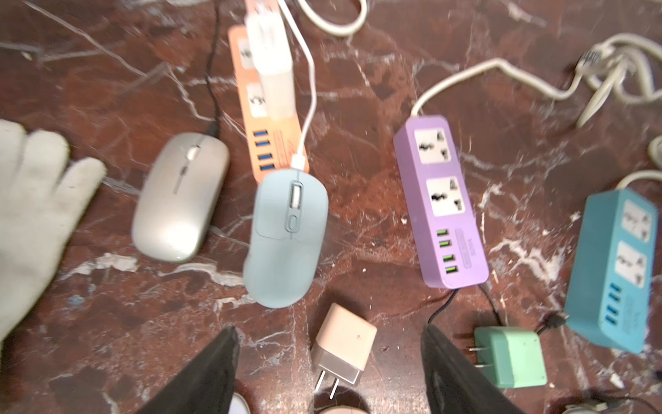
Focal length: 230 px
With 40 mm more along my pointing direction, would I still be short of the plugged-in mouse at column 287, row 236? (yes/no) yes
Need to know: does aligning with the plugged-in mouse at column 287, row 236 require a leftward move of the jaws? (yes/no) yes
